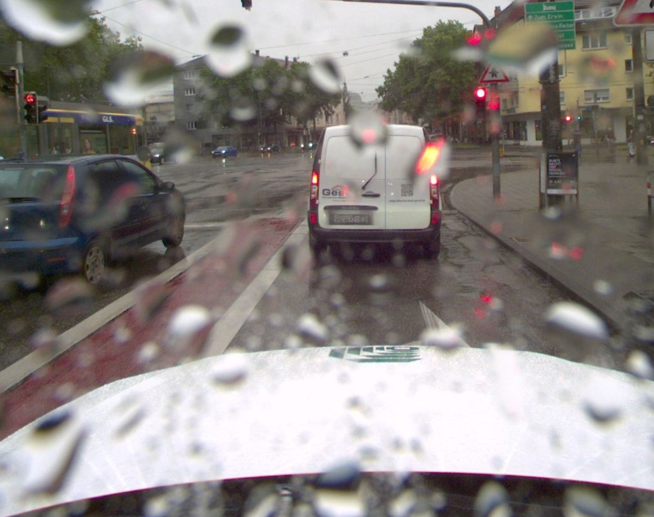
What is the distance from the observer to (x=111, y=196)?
247 inches

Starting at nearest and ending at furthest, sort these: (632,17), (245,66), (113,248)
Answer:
(632,17) < (113,248) < (245,66)

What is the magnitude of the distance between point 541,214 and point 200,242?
22.5ft

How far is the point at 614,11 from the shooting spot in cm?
337

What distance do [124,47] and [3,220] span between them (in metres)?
74.3

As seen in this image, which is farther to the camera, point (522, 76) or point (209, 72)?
point (209, 72)

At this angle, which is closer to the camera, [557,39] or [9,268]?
[9,268]

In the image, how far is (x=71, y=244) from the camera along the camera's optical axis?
5874 millimetres

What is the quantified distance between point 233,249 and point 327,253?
1812 mm

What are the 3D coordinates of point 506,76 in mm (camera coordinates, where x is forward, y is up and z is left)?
(13746, 4698, -4826)

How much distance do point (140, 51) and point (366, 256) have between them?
3195 inches

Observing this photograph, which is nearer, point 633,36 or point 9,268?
point 633,36

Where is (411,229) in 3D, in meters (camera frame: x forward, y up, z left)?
(6.92, 0.36, -1.07)

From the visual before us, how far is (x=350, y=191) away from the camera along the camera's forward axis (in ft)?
22.8

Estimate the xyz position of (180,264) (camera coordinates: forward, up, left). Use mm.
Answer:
(7352, -43, 1841)

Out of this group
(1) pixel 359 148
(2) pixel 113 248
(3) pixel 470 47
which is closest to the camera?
(2) pixel 113 248

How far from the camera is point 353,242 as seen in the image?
7020 millimetres

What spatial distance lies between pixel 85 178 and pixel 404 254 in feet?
12.3

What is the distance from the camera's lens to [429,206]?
6887 mm

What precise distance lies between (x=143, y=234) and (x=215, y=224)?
3.44 m

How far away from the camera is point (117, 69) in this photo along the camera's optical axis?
72.6m

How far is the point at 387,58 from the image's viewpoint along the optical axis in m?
6.56

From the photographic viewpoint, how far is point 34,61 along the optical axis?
1462 cm
